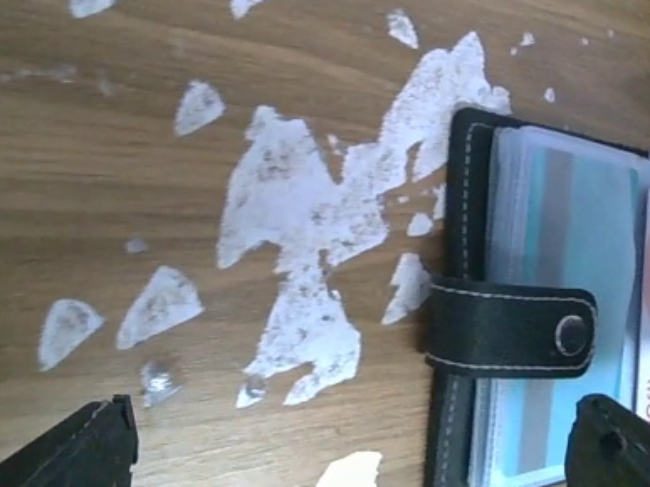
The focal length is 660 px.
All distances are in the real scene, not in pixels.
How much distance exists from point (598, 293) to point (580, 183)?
32 mm

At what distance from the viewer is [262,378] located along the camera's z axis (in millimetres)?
140

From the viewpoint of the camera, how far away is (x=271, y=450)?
0.142 metres

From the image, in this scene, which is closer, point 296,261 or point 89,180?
point 89,180

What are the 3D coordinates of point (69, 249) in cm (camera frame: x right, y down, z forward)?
(-4.4, 0.1, 11.5)

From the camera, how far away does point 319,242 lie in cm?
14.5

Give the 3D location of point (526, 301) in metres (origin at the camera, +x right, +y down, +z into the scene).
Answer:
(0.047, 0.013, 0.154)

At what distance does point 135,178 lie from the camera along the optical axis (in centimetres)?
12.1

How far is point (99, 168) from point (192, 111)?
21 mm

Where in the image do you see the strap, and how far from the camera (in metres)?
(514,328), 0.153 metres

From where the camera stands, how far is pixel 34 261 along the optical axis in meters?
0.112

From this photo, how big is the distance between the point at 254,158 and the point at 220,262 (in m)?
0.022

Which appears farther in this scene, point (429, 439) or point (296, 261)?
point (429, 439)

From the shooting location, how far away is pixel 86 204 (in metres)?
0.116

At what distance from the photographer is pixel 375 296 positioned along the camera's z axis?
156mm

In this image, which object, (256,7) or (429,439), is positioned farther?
(429,439)

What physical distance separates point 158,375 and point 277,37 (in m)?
0.071

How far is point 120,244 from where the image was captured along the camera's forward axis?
120mm
